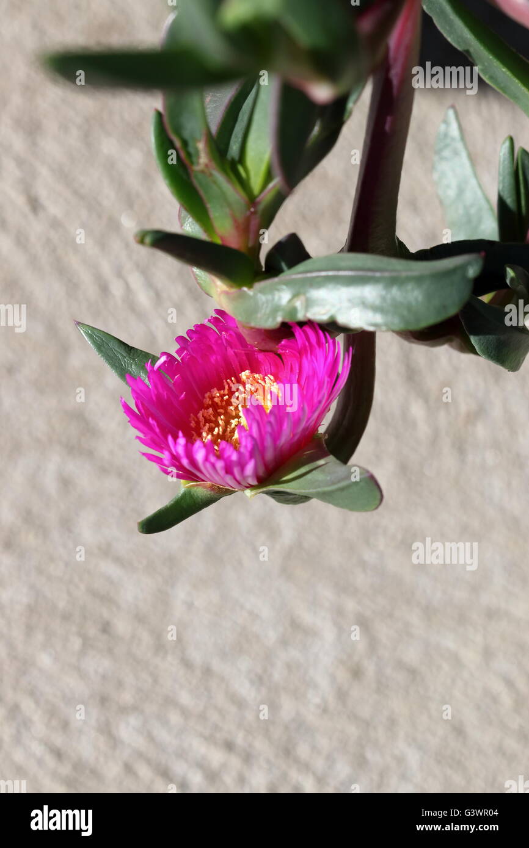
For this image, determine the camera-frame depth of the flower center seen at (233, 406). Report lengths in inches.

8.9

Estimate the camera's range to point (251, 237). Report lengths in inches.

8.1

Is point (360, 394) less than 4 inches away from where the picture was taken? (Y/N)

N

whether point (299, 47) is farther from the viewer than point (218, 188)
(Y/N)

N

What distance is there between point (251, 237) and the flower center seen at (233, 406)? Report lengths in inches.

1.4

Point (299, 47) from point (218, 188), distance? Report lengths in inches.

1.8

